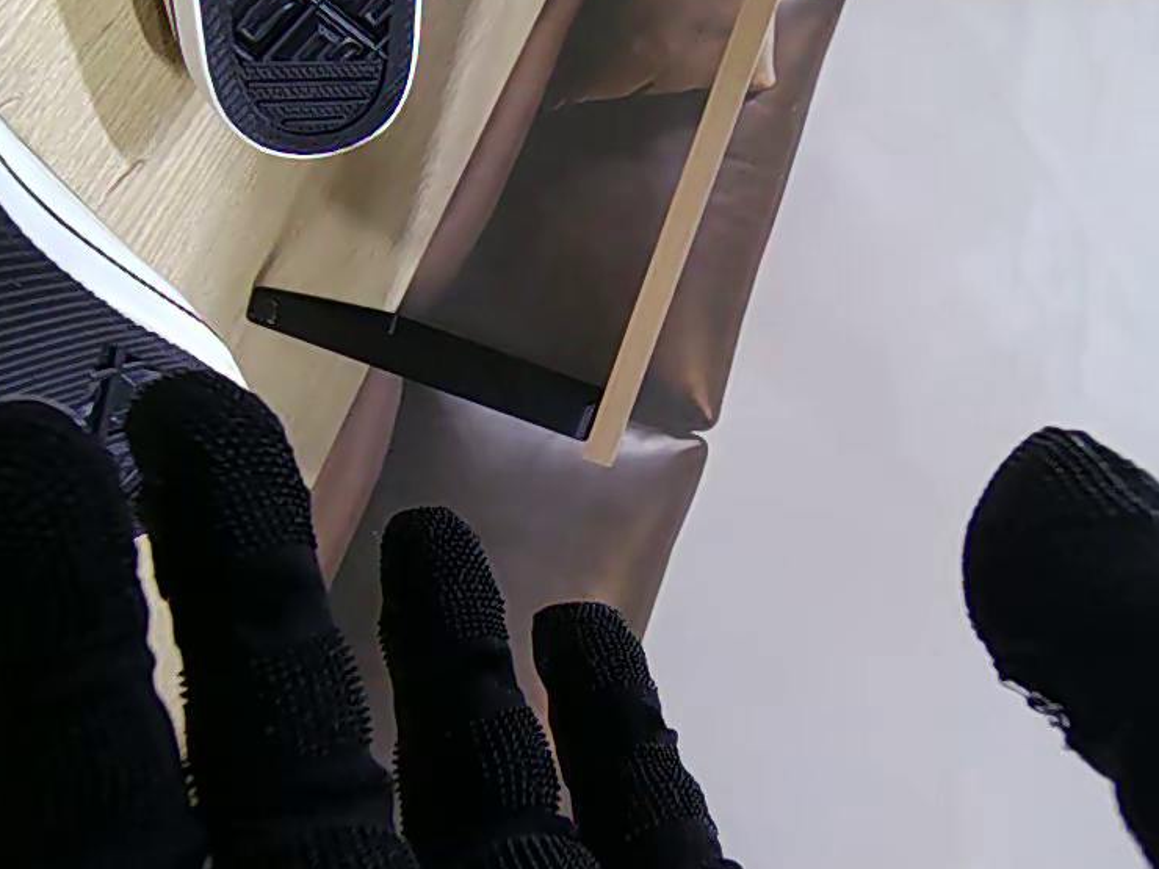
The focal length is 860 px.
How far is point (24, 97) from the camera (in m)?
0.208
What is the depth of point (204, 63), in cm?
23.3
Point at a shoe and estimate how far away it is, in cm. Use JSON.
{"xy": [298, 22], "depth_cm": 23.3}
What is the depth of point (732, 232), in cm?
55.9
